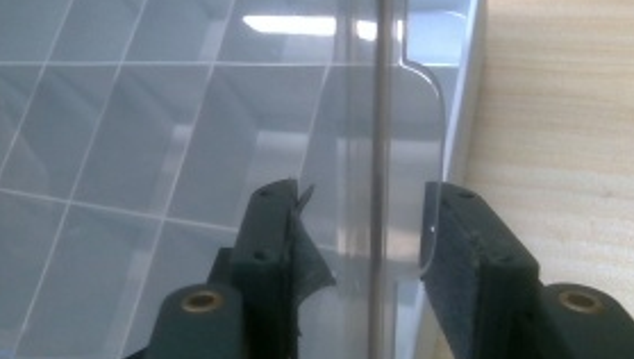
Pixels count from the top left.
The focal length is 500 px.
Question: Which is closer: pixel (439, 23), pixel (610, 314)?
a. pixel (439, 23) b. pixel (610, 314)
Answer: b

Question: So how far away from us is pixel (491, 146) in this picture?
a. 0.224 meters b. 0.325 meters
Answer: a

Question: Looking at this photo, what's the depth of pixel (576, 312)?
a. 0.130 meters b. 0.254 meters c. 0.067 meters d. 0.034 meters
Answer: c

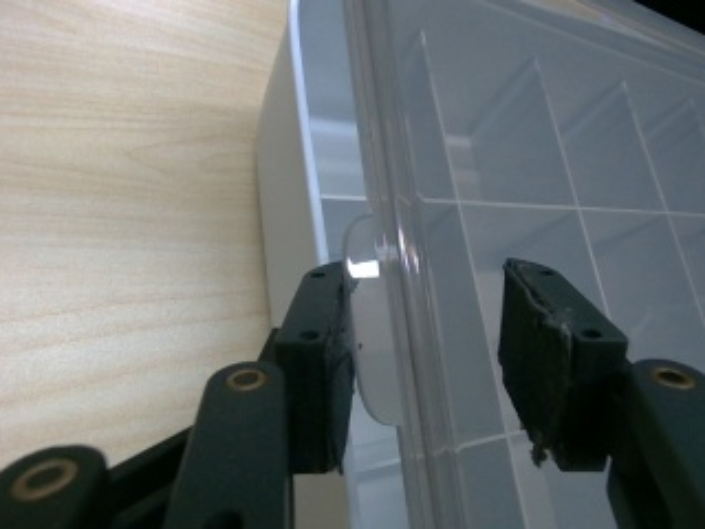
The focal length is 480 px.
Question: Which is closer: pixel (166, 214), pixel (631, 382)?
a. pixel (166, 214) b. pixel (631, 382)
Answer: b

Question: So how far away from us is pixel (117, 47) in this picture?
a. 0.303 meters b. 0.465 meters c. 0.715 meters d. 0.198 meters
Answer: d

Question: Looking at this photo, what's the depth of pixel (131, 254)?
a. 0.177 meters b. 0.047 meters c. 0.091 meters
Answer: a

